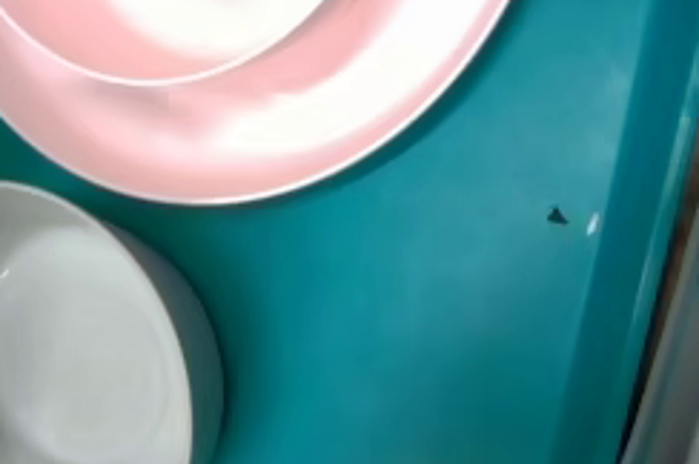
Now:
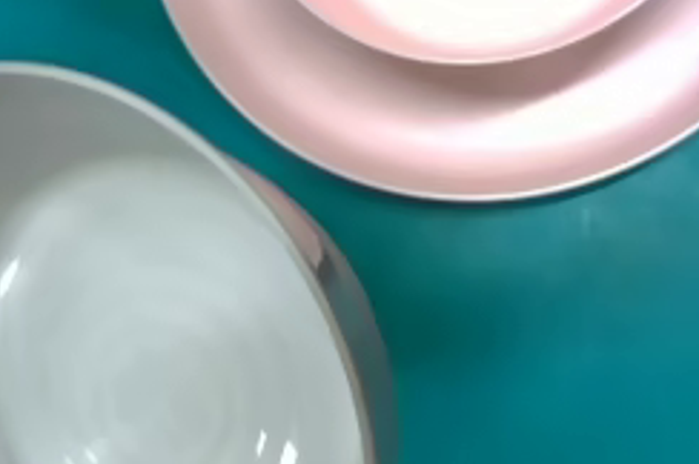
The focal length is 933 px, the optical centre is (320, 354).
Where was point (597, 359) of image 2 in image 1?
[425, 321]
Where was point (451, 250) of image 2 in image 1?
[274, 243]
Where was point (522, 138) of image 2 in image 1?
[305, 127]
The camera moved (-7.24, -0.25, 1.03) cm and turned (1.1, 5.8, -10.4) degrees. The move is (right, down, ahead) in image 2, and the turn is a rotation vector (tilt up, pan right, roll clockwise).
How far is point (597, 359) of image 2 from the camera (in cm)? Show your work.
Same point in image 1: (425, 321)
Lens distortion: small
Corrected for the turn = (425, 321) rotated by (-1.1, -5.8, 10.4) degrees = (333, 350)
Disparity in x = 333 − 597 = -264 px
Pixels from centre = 333 − 320 = 13 px
Depth = (focal length × move right − pixels from centre × move ahead) / disparity = (933 × (-7.24) − 13 × 1.03) / (-264) = (-6754.92 − 13.39) / (-264) = -6768.31 / (-264) = 25.6 cm
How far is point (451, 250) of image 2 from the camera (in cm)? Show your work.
Same point in image 1: (274, 243)
Lens distortion: small
Corrected for the turn = (274, 243) rotated by (-1.1, -5.8, 10.4) degrees = (199, 245)
Disparity in x = 199 − 451 = -252 px
Pixels from centre = 199 − 320 = -121 px
Depth = (focal length × move right − pixels from centre × move ahead) / disparity = (933 × (-7.24) − (-121) × 1.03) / (-252) = (-6754.92 − (-124.63)) / (-252) = -6630.29 / (-252) = 26.3 cm
